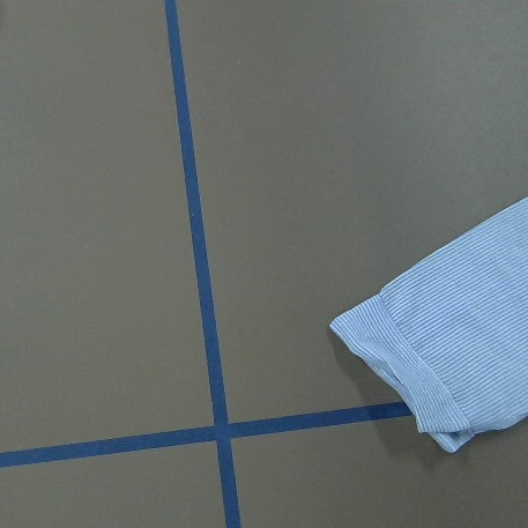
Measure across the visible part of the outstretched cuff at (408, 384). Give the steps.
Physical size ≈ 11.3 cm
Edges: (352, 308), (456, 448)
Size in pixels = √((456 - 352)² + (448 - 308)²) = 174 px
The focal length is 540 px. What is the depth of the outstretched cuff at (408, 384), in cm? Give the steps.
Distance from the camera = focal length × physical size / size in pixels = 540 × 11.3 / 174 = 35.1 cm
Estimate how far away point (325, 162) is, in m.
0.427
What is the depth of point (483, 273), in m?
0.393
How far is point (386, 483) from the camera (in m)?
0.362
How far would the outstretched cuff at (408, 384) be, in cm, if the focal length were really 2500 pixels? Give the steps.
Distance from the camera = focal length × physical size / size in pixels = 2500 × 11.3 / 174 = 162.4 cm
